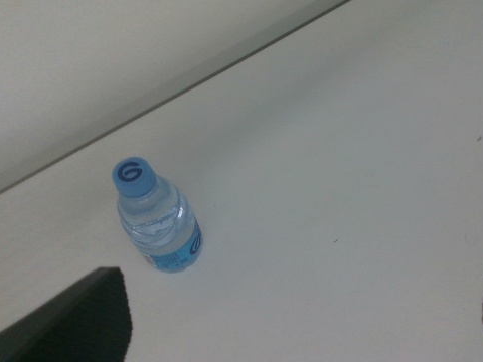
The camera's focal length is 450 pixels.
In the gripper's forward direction, the gap from the tips to the blue cap measures 25.4 cm.
Straight-line range from the fingertips to the bottle: 32.5 cm.
With respect to the gripper tips, the lateral displacement of the blue cap is 13.2 cm to the left.
